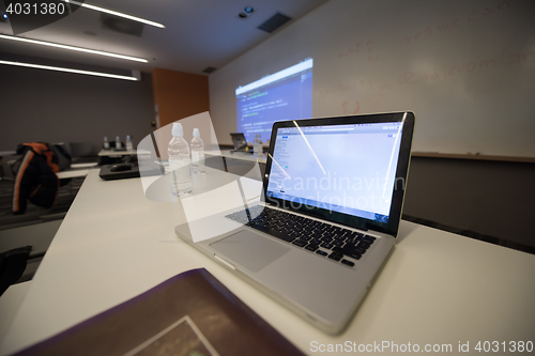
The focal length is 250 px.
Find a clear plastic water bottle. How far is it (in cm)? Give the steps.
Pixel: (180, 163)
Edge pixels: (177, 123), (182, 196)
Size in pixels = sqrt((182 - 177)**2 + (196 - 123)**2) = 73 px
True size ~ 22.1 cm
Depth = focal length * true size / size in pixels = 250 * 22.1 / 73 = 75.7 cm
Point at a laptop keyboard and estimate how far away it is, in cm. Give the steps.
Pixel: (307, 233)
Edge pixels: (227, 215), (365, 250)
Size in pixels = sqrt((365 - 227)**2 + (250 - 215)**2) = 142 px
True size ~ 23.6 cm
Depth = focal length * true size / size in pixels = 250 * 23.6 / 142 = 41.5 cm
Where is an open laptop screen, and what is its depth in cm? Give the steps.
Pixel: (339, 168)
Edge pixels: (270, 165), (406, 170)
Size in pixels = sqrt((406 - 270)**2 + (170 - 165)**2) = 136 px
True size ~ 25.9 cm
Depth = focal length * true size / size in pixels = 250 * 25.9 / 136 = 47.6 cm
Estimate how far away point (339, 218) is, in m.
0.455
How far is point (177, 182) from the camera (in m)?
0.735
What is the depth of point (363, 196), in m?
0.439
